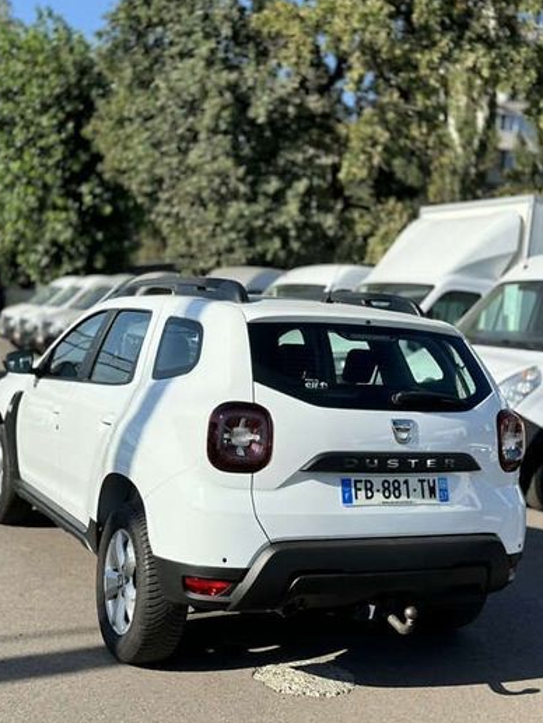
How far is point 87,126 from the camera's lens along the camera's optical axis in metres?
31.6

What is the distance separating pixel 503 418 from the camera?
201 inches

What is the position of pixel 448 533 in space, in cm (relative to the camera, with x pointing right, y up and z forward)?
(75, -73, 478)

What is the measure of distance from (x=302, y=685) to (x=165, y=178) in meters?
21.9

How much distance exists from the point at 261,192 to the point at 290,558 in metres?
20.6

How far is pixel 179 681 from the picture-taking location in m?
4.80

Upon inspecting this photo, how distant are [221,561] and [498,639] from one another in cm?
185

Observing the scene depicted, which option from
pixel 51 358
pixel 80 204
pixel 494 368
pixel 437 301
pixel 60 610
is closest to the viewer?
pixel 60 610

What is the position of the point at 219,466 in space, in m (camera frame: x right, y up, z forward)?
(-0.21, -0.42, 4.51)

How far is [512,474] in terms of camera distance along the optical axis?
5122 mm

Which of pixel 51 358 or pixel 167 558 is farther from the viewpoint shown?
pixel 51 358

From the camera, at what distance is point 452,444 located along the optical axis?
486 cm

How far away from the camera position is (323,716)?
4.47 m

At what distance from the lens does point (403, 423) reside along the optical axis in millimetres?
4764

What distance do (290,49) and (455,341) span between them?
18.5 meters

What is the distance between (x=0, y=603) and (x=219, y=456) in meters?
1.96

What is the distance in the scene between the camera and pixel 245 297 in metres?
5.14

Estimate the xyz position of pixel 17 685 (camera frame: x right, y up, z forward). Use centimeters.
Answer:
(-105, -134, 468)

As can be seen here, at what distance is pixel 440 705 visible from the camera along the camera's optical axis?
15.3ft

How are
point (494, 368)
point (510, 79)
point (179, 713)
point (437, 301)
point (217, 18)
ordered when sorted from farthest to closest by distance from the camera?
point (217, 18), point (510, 79), point (437, 301), point (494, 368), point (179, 713)

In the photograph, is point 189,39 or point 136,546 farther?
point 189,39

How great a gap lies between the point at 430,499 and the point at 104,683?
1.57 m

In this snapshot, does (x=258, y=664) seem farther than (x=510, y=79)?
No
